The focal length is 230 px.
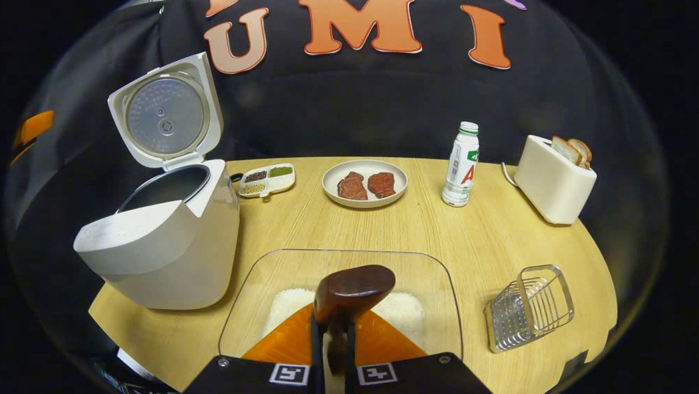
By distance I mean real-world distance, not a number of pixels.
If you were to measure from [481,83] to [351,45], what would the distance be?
42.9 cm

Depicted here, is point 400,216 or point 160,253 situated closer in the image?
point 160,253

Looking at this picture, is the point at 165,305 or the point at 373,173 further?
the point at 373,173

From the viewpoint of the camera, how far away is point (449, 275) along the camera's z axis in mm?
312

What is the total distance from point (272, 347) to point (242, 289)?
278mm

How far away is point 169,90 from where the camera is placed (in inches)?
10.00

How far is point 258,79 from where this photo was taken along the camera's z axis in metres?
0.639

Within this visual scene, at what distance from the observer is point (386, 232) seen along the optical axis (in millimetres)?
417

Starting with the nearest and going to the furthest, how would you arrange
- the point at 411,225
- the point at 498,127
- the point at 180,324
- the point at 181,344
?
1. the point at 181,344
2. the point at 180,324
3. the point at 411,225
4. the point at 498,127

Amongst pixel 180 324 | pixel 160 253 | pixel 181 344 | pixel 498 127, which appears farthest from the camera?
pixel 498 127

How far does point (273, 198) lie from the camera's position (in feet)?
1.839

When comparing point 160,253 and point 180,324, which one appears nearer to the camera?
point 160,253

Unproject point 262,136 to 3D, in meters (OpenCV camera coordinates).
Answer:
(-0.338, -0.273, 0.799)

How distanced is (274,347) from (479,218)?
0.471m

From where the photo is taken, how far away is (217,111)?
0.323m

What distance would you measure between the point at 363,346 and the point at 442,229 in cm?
37.1

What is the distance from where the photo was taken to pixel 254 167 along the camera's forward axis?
0.767 meters

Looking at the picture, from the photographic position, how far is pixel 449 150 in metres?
0.720

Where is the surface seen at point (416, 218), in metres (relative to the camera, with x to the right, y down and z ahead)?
(0.140, 0.050, 0.445)

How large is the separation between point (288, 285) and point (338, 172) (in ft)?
1.264

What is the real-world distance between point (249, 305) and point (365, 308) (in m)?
0.277

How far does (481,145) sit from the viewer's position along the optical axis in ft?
2.223

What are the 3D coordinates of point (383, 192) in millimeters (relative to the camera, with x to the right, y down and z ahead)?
(79, -12, 515)
